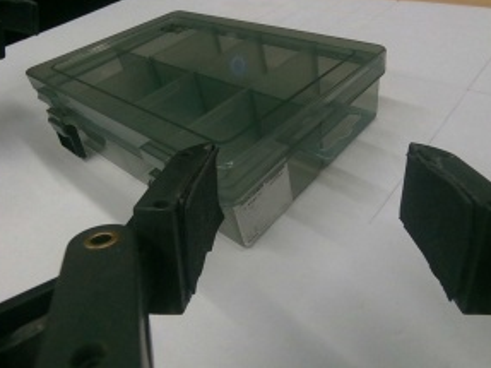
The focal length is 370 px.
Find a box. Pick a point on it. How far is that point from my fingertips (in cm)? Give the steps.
Where the fingertips would meet: at (311, 184), depth ≈ 11.2 cm
Box: at (262, 89), depth ≈ 20.9 cm
Forward = object depth - fingertip depth = 20.9 - 11.2 = 9.7 cm
Right of the fingertips ≈ -1.9 cm
Down from the fingertips ≈ -4.7 cm
Total distance = √(forward² + right² + down²) = √(9.7² + (-1.9)² + (-4.7)²) = 10.9 cm
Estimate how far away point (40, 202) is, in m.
0.220
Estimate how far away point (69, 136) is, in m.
0.233
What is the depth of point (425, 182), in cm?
9.2
